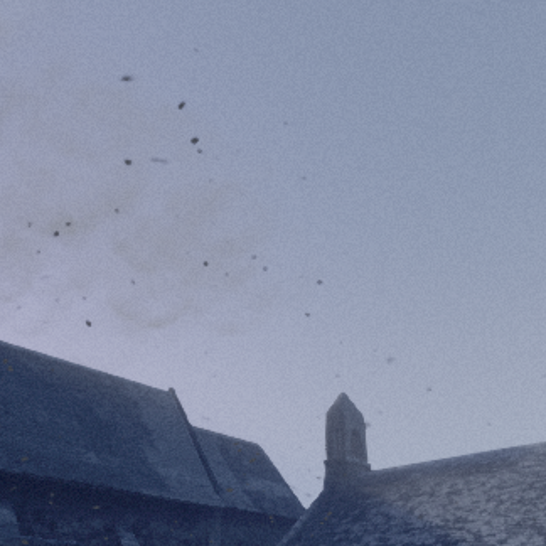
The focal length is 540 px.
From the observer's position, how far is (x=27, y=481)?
1636 cm

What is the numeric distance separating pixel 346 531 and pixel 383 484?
3.08 meters

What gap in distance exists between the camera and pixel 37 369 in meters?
21.8

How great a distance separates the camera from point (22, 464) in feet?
53.8

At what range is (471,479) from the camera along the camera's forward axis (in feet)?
62.6

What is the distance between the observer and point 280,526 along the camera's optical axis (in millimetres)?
23707

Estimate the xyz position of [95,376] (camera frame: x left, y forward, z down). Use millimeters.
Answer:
(8254, 24065, 4947)

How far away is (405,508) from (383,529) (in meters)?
1.30

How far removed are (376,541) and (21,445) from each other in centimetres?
1277

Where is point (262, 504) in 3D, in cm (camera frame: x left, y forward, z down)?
(54, 2356, 1087)

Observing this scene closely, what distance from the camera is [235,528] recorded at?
71.6 feet

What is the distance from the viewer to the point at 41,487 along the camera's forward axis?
16.6m

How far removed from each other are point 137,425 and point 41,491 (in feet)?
20.9

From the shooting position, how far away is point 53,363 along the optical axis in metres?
22.9

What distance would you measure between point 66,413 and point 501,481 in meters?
16.3

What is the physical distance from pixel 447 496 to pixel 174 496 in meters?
10.2

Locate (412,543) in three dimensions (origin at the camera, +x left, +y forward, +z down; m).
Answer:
(-4.60, 16.86, 9.06)

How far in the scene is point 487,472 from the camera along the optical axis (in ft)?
62.4
